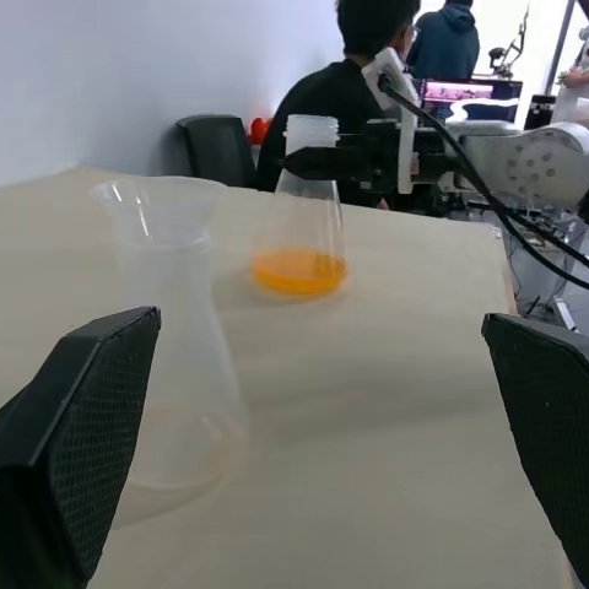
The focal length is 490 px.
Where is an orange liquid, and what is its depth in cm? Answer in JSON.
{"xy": [286, 270], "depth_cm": 42.0}
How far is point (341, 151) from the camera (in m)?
0.35
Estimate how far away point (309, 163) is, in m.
0.36
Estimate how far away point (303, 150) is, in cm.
36.0
